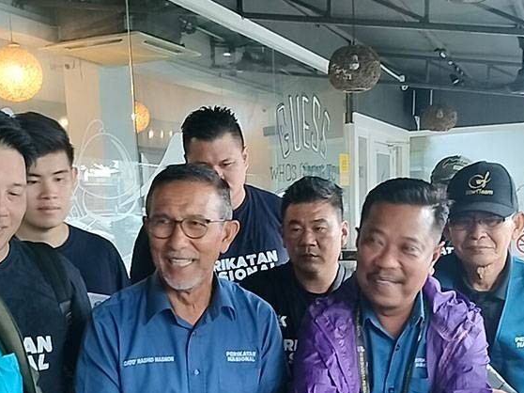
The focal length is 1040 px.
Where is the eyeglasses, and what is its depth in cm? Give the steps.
Position in the image: (184, 225)
Edge pixels: (145, 225), (230, 220)
Size in the image = √((230 - 145)² + (225 - 220)²) = 85 px
Actual size ≈ 17.1 cm
Distance from the camera = focal length · actual size / size in the image = 1040 · 17.1 / 85 = 209.2 cm
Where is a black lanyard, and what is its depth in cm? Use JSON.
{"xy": [368, 386], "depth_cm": 193.0}
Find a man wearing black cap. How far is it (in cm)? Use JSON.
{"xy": [501, 308], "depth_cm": 234.2}
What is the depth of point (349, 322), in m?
1.964
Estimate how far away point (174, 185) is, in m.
2.091
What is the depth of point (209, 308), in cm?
205.7
